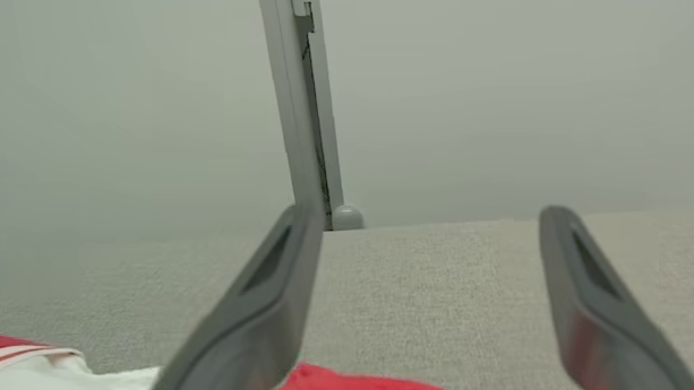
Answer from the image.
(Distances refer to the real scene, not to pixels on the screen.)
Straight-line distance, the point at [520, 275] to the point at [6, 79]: 66.3 cm.
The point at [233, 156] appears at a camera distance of 73.0 cm.
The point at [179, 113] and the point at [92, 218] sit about 20.2 cm from each other.
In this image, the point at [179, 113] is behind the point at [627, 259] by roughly 36.9 cm.
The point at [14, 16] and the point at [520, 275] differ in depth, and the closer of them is the point at [520, 275].
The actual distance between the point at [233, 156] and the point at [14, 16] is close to 28.5 cm.
